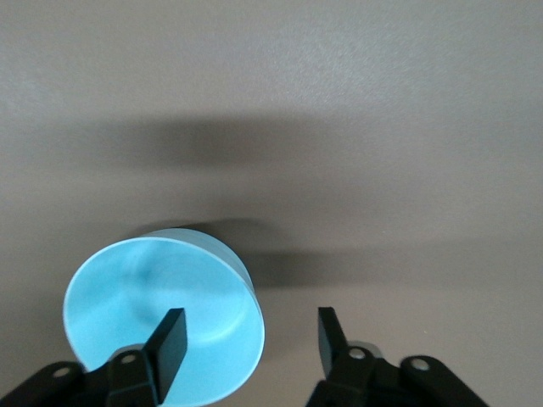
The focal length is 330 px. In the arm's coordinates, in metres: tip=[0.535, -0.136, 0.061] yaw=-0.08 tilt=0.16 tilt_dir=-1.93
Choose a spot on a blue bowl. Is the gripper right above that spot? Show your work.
Blue bowl: pixel (123, 290)
Where the gripper would land: (261, 261)
Gap right in the image ≈ -0.100 m
Gap up in the image ≈ -0.019 m
Image right, in the arm's axes = (cos(yaw), sin(yaw)) = (cos(-0.08), sin(-0.08)) = (0.997, -0.080)
Image up, in the arm's axes = (-sin(yaw), cos(yaw)) = (0.080, 0.997)
Move = gap right × image right + gap up × image up = -0.100 × (0.997, -0.080) + (-0.019) × (0.080, 0.997) = (-0.101, -0.011) m
New position = tip + move = (0.535, -0.136) + (-0.101, -0.011) = (0.434, -0.147) m
Length of the move = √((-0.101)² + (-0.011)²) = 0.102 m
Lined up (within 0.02 m)? 0.102 ≥ 0.02, so no
